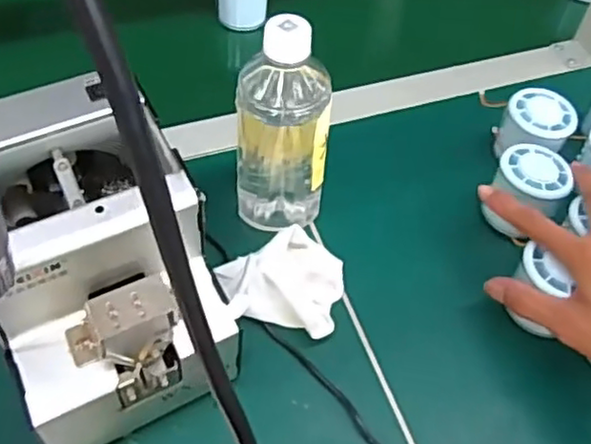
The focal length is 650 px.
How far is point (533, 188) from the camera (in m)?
0.50
